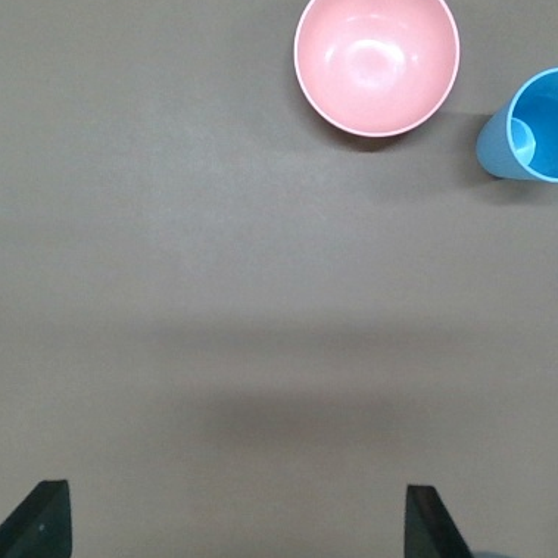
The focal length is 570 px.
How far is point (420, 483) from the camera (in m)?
0.550
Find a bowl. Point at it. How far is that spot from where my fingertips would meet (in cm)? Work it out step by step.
Where the fingertips would meet: at (243, 496), depth ≈ 16.4 cm
Bowl: at (376, 44), depth ≈ 49.7 cm
Ahead = object depth - fingertip depth = 49.7 - 16.4 = 33.3 cm
Right of the fingertips ≈ 9.4 cm
Down from the fingertips ≈ -27.4 cm
Straight-line distance = √(ahead² + right² + down²) = √(33.3² + 9.4² + (-27.4)²) = 44.1 cm
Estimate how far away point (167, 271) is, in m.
0.529
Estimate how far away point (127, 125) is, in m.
0.517
